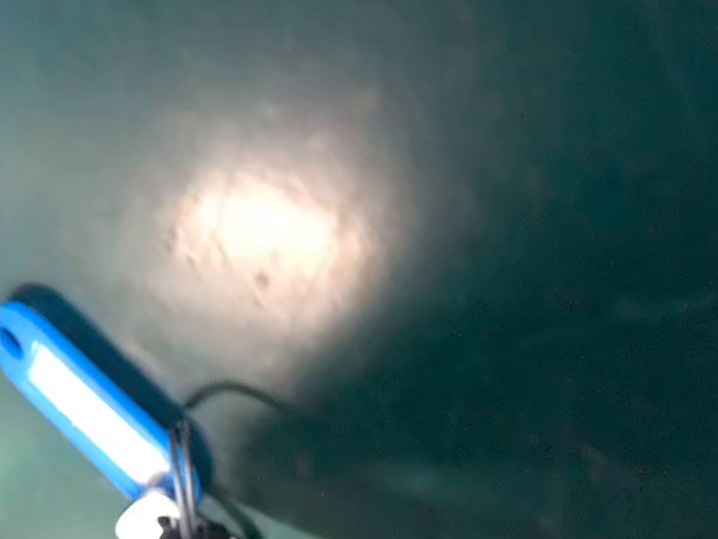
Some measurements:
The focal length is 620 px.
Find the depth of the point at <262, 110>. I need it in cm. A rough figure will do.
The depth is 7 cm.

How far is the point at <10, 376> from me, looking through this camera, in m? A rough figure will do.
0.11 m.

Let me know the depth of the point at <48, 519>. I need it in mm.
Approximately 129 mm.

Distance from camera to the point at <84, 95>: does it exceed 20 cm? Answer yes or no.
No.

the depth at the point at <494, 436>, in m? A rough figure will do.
Around 0.09 m.

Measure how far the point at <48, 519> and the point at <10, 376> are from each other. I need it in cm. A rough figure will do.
4 cm or so.

